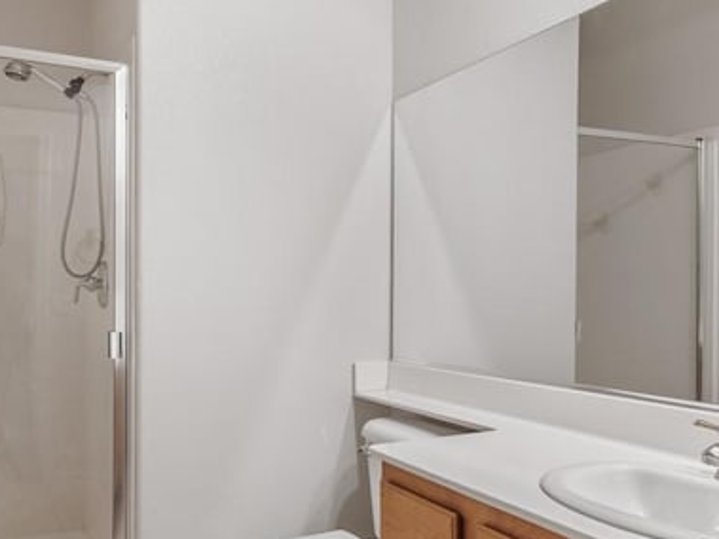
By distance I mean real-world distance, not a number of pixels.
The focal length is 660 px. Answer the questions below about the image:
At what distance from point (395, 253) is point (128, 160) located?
0.99 metres

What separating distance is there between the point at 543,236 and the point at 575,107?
1.16ft

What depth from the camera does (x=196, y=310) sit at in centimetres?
204

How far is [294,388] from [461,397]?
0.56 metres

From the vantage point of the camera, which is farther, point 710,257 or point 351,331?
point 351,331

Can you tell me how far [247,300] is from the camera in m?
2.13

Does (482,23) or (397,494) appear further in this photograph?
(482,23)

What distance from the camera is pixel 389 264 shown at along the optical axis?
7.99 ft

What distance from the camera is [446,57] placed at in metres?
2.24

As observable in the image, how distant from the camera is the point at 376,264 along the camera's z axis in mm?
2409

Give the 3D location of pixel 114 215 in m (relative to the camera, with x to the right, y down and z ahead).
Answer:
(-0.77, -0.17, 2.01)

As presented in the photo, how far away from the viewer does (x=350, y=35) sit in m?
2.40

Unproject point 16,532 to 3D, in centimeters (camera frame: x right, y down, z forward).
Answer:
(-121, 92, 214)

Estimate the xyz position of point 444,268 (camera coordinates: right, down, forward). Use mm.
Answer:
(277, 1, 2226)

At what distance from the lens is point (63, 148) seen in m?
2.09

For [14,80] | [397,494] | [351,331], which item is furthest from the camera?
[351,331]

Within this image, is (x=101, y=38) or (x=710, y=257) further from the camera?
(x=101, y=38)

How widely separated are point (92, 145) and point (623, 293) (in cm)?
163

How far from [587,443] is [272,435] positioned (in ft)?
3.35

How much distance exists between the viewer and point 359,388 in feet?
7.64

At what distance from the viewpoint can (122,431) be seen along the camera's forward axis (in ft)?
6.46

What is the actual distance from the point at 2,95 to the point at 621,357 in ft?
6.33

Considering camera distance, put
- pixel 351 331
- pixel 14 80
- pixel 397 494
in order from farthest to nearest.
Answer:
1. pixel 351 331
2. pixel 14 80
3. pixel 397 494
